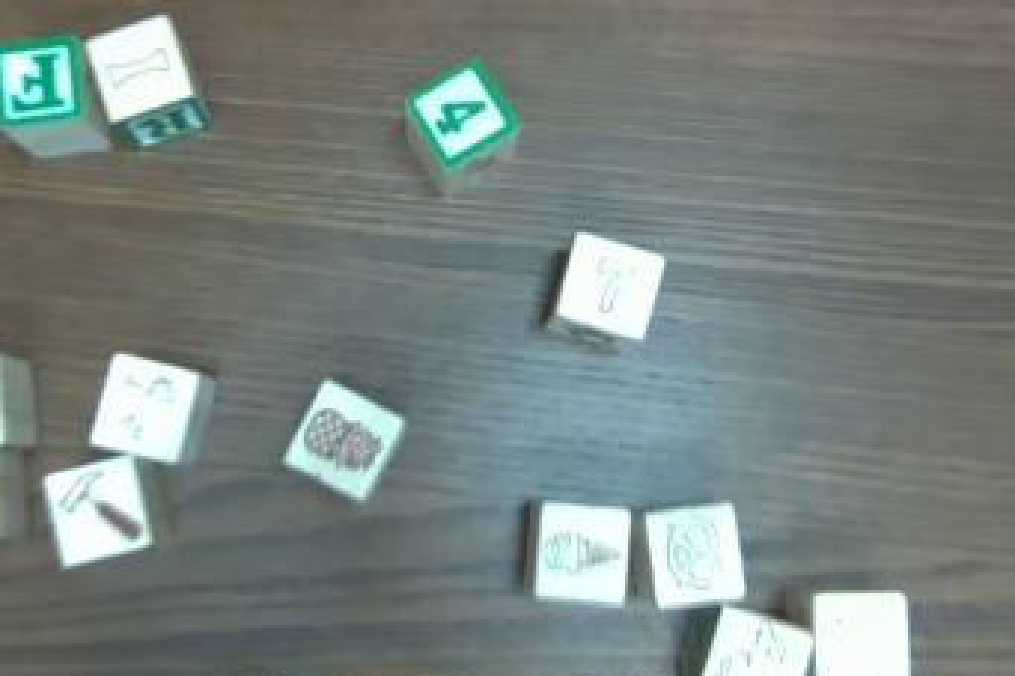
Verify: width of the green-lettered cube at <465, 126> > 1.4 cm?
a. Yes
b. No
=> a. Yes
